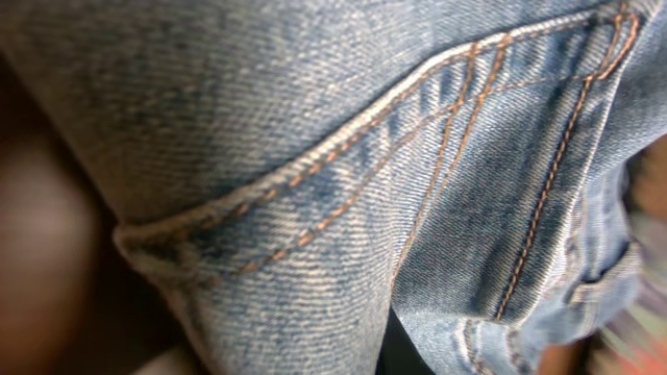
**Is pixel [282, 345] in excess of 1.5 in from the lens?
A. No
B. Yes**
B.

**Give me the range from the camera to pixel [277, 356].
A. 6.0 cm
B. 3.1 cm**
A.

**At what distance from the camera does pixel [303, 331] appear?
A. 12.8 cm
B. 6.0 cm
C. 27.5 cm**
B.

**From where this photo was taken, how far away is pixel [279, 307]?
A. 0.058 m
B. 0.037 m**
A.

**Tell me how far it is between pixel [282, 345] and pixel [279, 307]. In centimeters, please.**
0.7 cm

